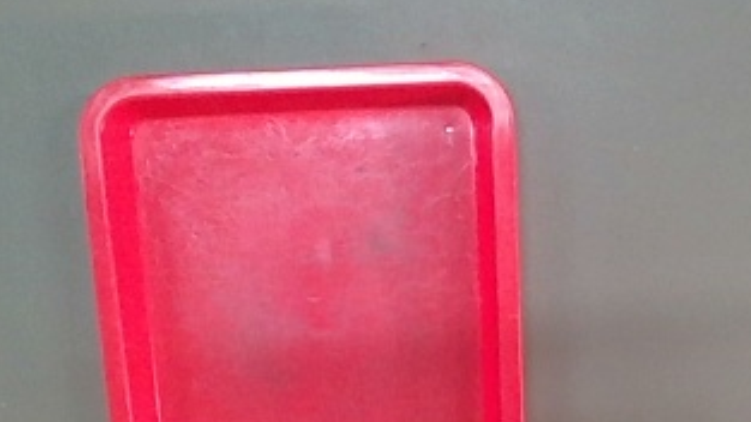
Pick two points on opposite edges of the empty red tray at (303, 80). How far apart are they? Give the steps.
Physical size ≈ 26.7 cm
Edge pixels: (100, 337), (522, 318)
Size in pixels = √((522 − 100)² + (337 − 318)²) = 422 px
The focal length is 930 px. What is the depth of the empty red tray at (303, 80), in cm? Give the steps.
Distance from the camera = focal length × physical size ÷ size in pixels = 930 × 26.7 ÷ 422 = 58.8 cm
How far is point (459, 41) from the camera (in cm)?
58.1
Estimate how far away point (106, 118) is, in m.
0.561
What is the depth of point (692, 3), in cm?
57.9
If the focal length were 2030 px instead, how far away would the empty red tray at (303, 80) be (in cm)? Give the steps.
Distance from the camera = focal length × physical size ÷ size in pixels = 2030 × 26.7 ÷ 422 = 128.4 cm
